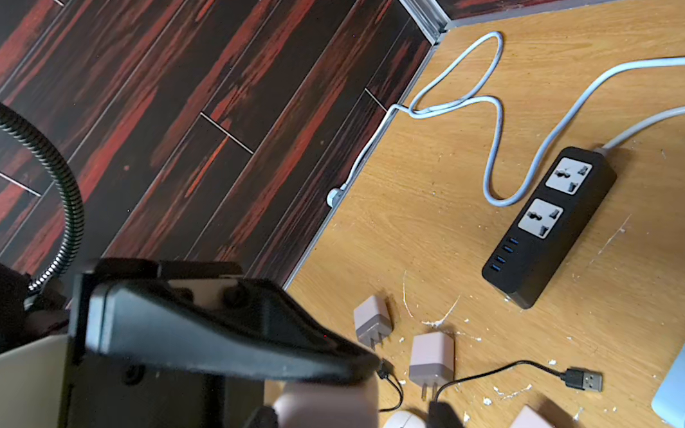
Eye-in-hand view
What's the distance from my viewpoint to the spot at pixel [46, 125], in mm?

It's roughly 601 millimeters from the lens.

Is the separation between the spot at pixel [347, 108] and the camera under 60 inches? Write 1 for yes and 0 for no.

1

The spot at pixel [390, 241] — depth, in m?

I'd estimate 0.623 meters.

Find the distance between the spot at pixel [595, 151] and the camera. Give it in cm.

That's 42.0 centimeters.

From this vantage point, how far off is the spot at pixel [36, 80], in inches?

I'd say 22.9 inches.

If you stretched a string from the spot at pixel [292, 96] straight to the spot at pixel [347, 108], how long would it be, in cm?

About 11.4 centimeters, straight-line.

